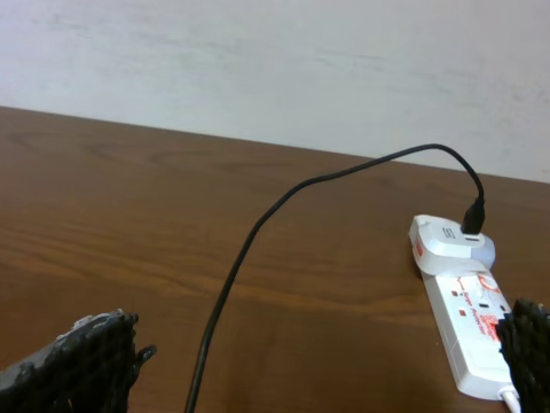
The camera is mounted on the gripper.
Q1. Is the separation between the black plug located at x=474, y=218 and the tool tip below 200 mm?
A1. No

Q2. Does the white adapter located at x=454, y=254 lie left or right of the jaws?
A2. Right

Q3. Is the white adapter located at x=454, y=254 still farther away than 100 mm along the line the tool tip is pointing?
A3. Yes

